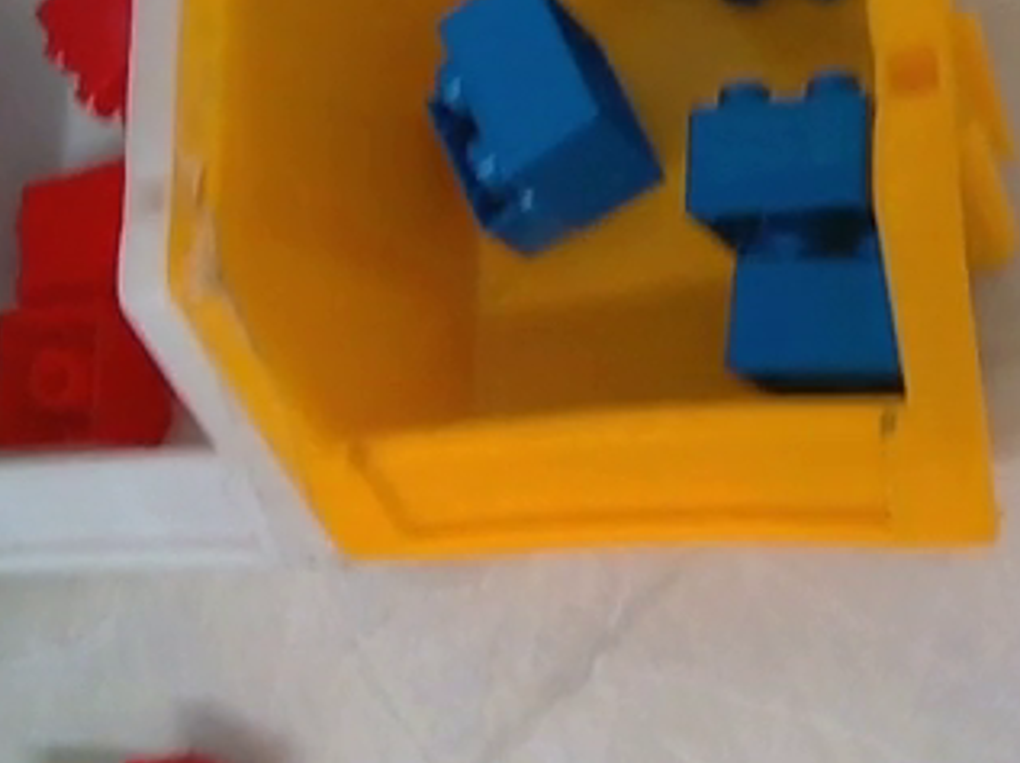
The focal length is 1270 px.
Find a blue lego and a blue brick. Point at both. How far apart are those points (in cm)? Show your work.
Blue lego: at (535, 123), depth: about 20.1 cm
Blue brick: at (780, 169), depth: about 21.0 cm
Difference across the image: about 4.0 cm
Depth difference = 21.0 - 20.1 = 0.9 cm
Total distance = sqrt(difference across the image^2 + depth difference^2) = sqrt(4.0^2 + 0.9^2) = 4.1 cm
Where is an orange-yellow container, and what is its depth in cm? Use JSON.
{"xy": [458, 394], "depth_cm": 25.4}
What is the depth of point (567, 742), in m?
0.249
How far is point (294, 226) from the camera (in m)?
0.211
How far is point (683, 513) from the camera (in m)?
0.208
